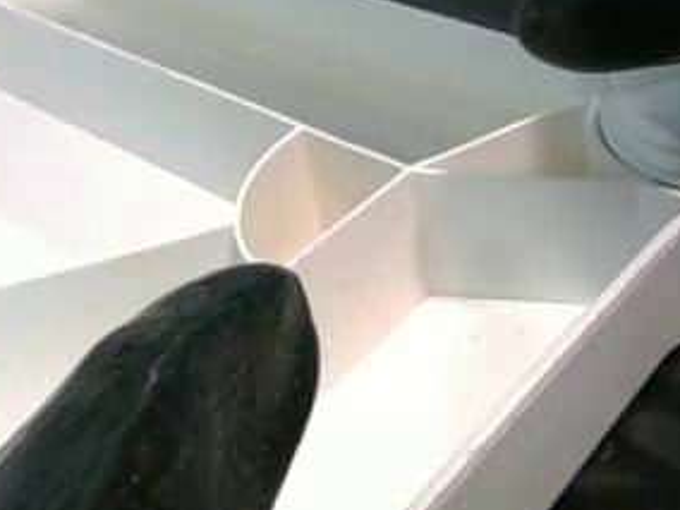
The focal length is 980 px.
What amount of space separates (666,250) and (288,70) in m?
0.133

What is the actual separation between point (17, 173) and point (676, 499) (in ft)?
0.583

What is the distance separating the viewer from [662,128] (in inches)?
6.42

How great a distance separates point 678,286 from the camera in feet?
0.547

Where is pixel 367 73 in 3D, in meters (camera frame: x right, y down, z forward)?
(0.007, -0.045, 0.239)

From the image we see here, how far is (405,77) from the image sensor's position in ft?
0.754

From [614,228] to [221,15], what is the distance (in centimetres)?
14.0

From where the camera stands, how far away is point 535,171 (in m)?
0.187

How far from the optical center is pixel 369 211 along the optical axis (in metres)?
0.178

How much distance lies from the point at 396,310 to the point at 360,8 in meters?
0.078

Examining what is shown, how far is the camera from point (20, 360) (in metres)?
0.186

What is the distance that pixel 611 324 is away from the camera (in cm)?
15.2

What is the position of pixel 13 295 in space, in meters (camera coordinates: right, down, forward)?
(-0.056, 0.006, 0.181)

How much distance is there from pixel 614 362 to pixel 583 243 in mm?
30

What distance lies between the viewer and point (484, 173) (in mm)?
183

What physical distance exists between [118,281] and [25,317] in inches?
0.65

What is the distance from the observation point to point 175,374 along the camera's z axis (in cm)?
7.6

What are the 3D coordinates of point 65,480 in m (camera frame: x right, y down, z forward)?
(-0.017, 0.014, 0.067)
